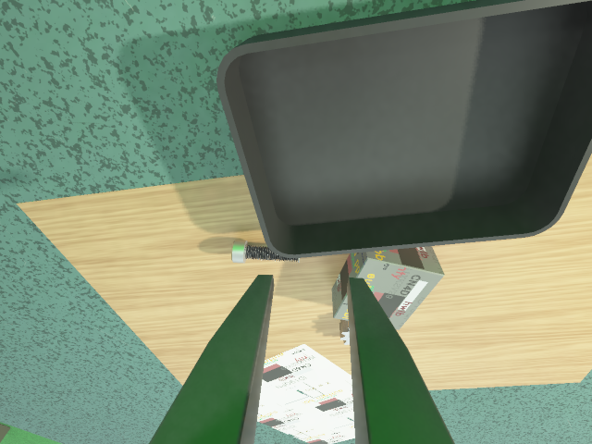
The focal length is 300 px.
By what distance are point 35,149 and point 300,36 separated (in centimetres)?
19.5

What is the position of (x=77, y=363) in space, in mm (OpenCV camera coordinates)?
(-274, 180, 394)

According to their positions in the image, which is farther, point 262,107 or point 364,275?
point 364,275

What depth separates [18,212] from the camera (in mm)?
244

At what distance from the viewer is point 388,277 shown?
218mm

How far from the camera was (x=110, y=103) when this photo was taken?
186 mm

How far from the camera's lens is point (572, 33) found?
143mm

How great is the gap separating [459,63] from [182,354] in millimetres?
395

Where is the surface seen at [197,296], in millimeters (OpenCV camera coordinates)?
(-95, 73, 297)

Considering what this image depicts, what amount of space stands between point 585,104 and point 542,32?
43 mm

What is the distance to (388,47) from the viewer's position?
6.06 inches

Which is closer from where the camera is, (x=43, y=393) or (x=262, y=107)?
(x=262, y=107)

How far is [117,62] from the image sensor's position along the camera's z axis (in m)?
0.172

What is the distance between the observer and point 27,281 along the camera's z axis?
0.296 meters

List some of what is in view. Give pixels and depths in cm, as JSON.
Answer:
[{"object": "tray", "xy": [425, 120], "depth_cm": 17.5}, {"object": "box", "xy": [390, 280], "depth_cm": 22.0}, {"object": "bolt", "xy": [253, 252], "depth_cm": 23.8}]

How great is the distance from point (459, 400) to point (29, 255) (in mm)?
541

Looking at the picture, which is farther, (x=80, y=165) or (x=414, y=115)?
(x=80, y=165)

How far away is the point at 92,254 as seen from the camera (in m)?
0.269
